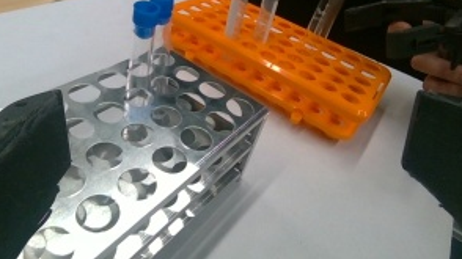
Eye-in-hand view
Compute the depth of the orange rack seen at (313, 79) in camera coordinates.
337 millimetres
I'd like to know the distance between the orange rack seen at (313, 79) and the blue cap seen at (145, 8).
197 millimetres
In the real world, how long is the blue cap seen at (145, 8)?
22 millimetres
